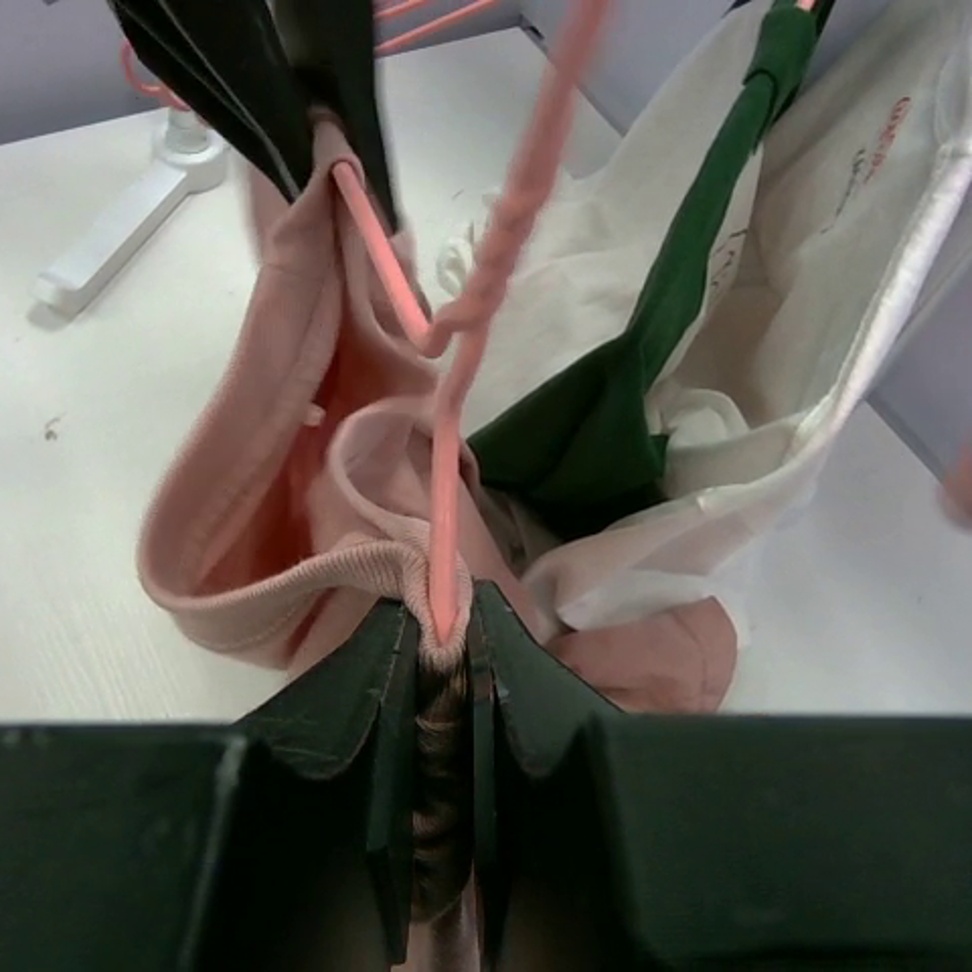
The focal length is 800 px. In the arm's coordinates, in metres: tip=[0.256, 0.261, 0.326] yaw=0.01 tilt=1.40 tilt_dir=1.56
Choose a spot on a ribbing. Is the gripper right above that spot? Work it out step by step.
Ribbing: at (310, 578)
Going straight down, the gripper lands at: (442, 594)
Offset right in the picture: about -0.025 m
Offset up in the picture: about 0.004 m
Picture right, in the arm's axes = (cos(yaw), sin(yaw)) = (cos(0.01), sin(0.01)) = (1.000, 0.010)
Picture up, in the arm's axes = (-sin(yaw), cos(yaw)) = (-0.010, 1.000)
Move = offset right * picture right + offset up * picture up = -0.025 * (1.000, 0.010) + 0.004 * (-0.010, 1.000) = (-0.025, 0.004) m
Goal = tip + move = (0.256, 0.261) + (-0.025, 0.004) = (0.231, 0.265) m
Distance to move = sqrt((-0.025)^2 + 0.004^2) = 0.025 m
Lined up (within 0.02 m)? 0.025 >= 0.02, so no
